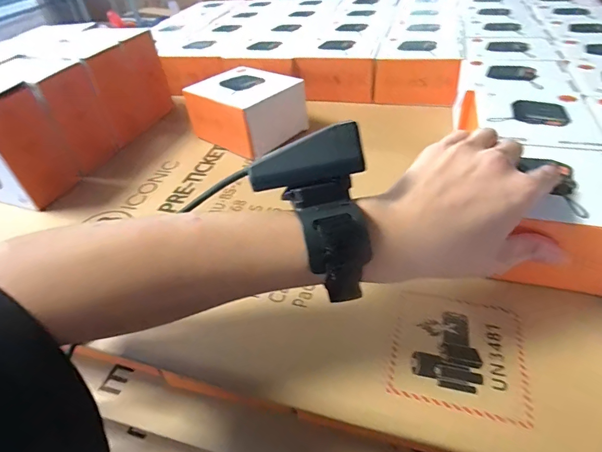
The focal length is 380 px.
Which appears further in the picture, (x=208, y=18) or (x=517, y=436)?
(x=208, y=18)

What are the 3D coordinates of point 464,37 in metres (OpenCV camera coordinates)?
(0.233, -0.268, 0.540)

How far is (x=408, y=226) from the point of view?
0.221 metres

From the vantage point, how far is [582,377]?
232 mm

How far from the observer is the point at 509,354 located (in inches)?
9.77

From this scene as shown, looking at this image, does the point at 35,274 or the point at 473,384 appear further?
the point at 473,384

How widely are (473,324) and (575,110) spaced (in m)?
0.238

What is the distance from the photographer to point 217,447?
30.0 cm

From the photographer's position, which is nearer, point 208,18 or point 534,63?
point 534,63

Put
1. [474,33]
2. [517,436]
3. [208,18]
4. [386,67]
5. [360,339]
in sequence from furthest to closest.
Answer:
1. [208,18]
2. [474,33]
3. [386,67]
4. [360,339]
5. [517,436]

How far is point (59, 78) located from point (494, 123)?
43.9 centimetres

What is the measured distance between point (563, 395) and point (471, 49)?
43.8 centimetres

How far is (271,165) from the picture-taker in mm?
227

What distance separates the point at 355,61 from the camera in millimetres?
509

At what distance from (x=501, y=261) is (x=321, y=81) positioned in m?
0.386

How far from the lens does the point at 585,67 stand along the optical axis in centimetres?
42.8

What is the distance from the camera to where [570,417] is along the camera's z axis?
216mm

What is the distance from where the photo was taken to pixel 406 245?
0.718ft

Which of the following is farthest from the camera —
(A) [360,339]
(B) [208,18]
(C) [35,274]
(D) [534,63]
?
(B) [208,18]

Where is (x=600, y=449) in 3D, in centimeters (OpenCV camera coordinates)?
(16.0, 11.9, 20.4)

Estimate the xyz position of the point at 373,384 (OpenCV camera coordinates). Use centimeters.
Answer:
(4.6, 10.0, 24.0)

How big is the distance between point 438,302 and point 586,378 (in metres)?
0.094

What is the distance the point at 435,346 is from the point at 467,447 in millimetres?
61
